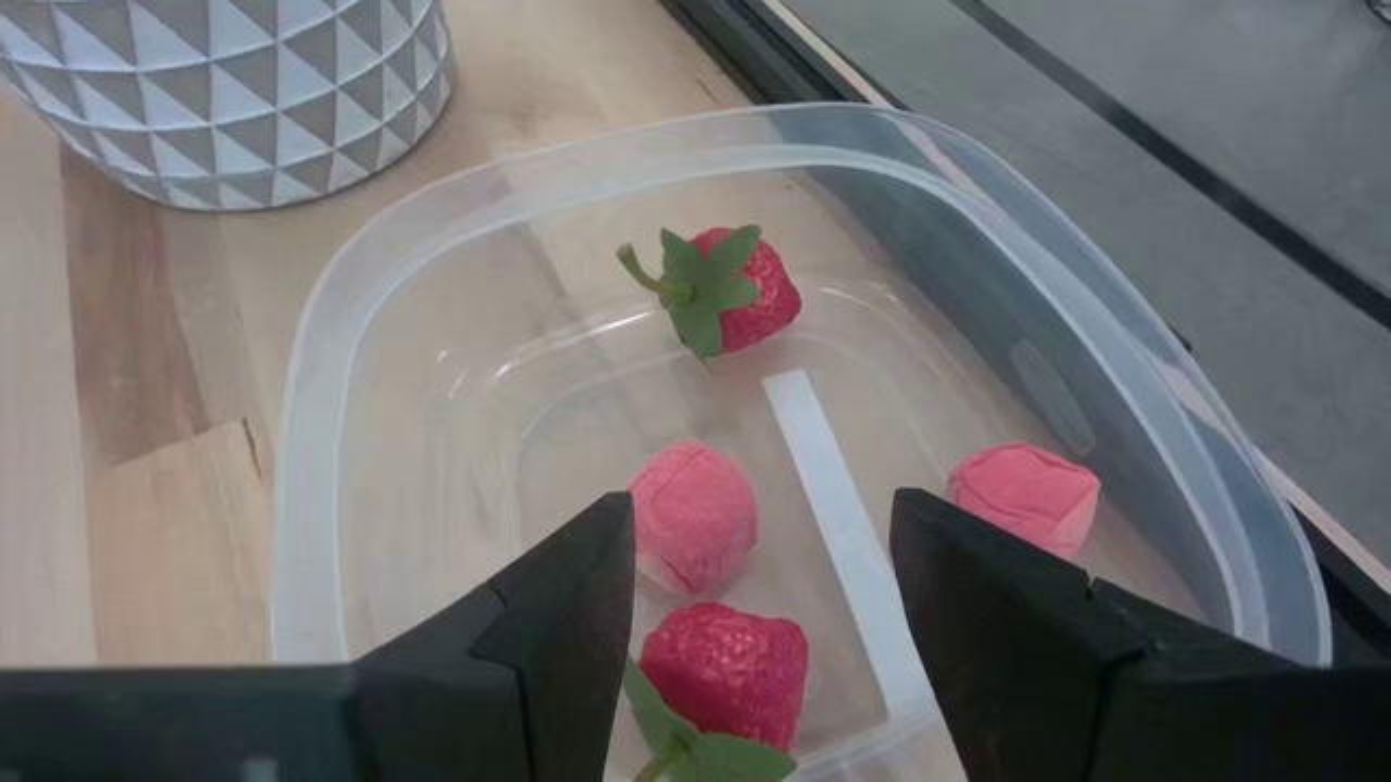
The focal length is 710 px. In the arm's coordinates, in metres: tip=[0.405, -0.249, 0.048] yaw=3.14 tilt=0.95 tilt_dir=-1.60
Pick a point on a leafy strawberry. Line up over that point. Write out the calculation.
Leafy strawberry: pixel (729, 292)
Where the gripper would land: (735, 619)
Error right in the picture ≈ -0.002 m
Error up in the picture ≈ 0.068 m
Picture right, in the arm's axes = (cos(yaw), sin(yaw)) = (cos(3.14), sin(3.14)) = (-1.000, 0.002)
Picture up, in the arm's axes = (-sin(yaw), cos(yaw)) = (-0.002, -1.000)
Move = error right × picture right + error up × picture up = -0.002 × (-1.000, 0.002) + 0.068 × (-0.002, -1.000) = (0.002, -0.068) m
Target = tip + move = (0.405, -0.249) + (0.002, -0.068) = (0.407, -0.317) m
Length of the move = √(0.002² + (-0.068)²) = 0.068 m
Lined up before the move (within 0.02 m)? 0.068 ≥ 0.02, so no
